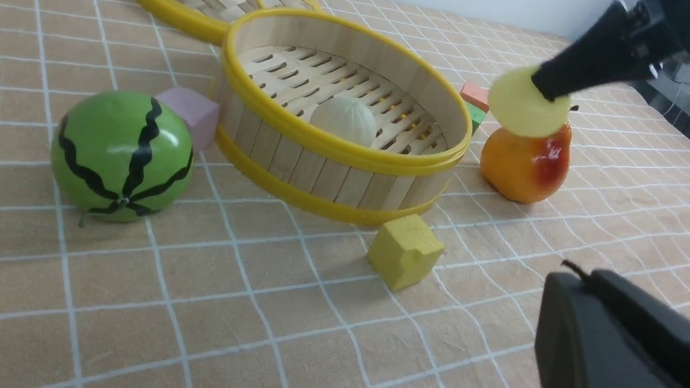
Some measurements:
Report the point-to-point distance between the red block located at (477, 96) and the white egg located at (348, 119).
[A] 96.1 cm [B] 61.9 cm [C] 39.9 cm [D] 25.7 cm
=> D
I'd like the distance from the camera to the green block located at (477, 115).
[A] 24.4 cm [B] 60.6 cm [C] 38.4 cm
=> B
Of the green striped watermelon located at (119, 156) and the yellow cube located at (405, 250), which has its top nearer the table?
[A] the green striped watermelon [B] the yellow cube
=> B
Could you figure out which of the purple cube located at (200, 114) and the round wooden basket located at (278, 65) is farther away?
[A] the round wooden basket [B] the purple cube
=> A
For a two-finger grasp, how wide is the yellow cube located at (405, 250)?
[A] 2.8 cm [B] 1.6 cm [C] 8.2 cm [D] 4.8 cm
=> D
